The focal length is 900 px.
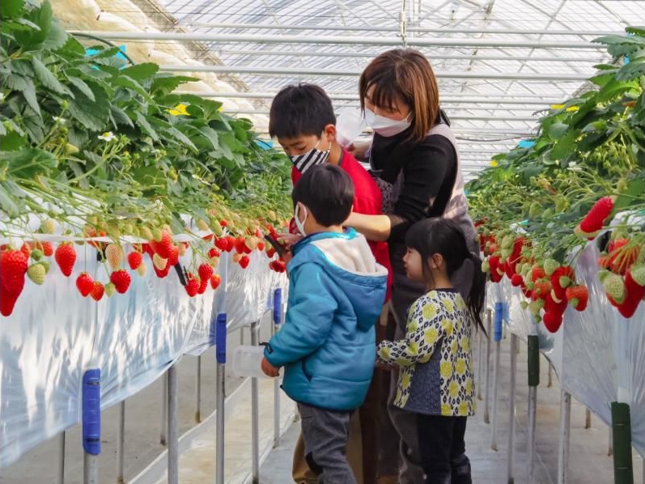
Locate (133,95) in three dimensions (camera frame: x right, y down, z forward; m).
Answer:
(-0.58, -0.45, 2.75)

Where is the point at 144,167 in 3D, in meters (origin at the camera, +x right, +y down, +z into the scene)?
(-0.55, -0.23, 2.78)

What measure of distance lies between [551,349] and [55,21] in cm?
197

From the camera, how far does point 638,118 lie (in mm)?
2319

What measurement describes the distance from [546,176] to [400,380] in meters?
0.99

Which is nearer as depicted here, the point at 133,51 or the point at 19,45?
the point at 19,45

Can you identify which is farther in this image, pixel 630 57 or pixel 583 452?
pixel 583 452

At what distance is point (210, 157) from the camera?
12.2 feet

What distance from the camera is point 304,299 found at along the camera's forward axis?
2.41 meters

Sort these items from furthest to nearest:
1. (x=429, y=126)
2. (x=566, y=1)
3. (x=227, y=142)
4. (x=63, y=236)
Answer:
1. (x=566, y=1)
2. (x=227, y=142)
3. (x=429, y=126)
4. (x=63, y=236)

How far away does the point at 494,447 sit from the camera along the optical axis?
5.08 metres

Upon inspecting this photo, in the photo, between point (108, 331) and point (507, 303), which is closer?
point (108, 331)

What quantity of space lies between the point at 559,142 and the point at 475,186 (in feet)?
14.7

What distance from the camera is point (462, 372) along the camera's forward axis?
2842mm

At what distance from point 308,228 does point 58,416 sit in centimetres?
88

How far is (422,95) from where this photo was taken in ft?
8.63

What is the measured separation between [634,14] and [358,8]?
5964mm

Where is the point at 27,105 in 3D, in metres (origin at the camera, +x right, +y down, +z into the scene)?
(-0.72, -0.33, 2.21)

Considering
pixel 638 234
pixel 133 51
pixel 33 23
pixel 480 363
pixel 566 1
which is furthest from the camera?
pixel 566 1

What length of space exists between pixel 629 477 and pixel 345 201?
3.34ft

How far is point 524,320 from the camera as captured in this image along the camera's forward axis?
3.86 meters

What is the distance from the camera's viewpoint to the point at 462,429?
2.94 m

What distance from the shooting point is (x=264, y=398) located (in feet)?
21.4
